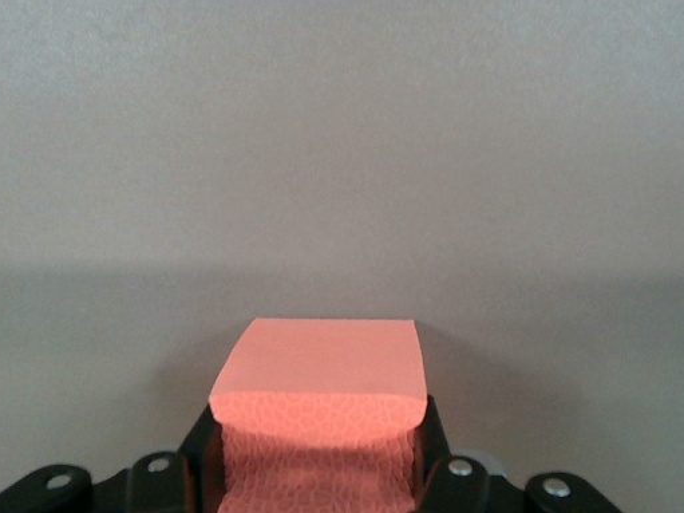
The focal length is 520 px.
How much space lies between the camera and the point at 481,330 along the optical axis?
7.70 inches

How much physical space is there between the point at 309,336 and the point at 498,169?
0.09 m

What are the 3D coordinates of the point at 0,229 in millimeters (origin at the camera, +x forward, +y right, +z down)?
(196, -128, -10)

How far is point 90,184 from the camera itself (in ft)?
0.63

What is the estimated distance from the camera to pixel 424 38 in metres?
0.18

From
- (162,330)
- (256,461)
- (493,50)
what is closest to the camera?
(256,461)

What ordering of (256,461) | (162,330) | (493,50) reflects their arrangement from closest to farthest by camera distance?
(256,461), (493,50), (162,330)

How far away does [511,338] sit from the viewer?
0.20 metres

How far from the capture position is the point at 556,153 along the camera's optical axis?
0.604 feet

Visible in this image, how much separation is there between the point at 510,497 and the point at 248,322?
0.372 feet

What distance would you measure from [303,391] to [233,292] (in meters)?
0.06

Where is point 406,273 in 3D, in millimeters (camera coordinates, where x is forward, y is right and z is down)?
(194, 24, 6)

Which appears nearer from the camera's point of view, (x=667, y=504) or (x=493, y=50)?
(x=493, y=50)

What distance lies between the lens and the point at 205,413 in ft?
0.48

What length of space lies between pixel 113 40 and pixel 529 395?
200mm

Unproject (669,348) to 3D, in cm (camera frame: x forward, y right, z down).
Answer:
(19.5, 12.6, 3.5)

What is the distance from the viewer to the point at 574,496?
0.338 ft

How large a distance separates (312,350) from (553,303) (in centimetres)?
9.2

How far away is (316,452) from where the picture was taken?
0.492 feet

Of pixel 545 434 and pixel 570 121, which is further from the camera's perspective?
pixel 545 434

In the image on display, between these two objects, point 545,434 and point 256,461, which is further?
point 545,434

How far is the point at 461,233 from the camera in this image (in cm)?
19.1

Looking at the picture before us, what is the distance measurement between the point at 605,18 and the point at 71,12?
0.18 metres
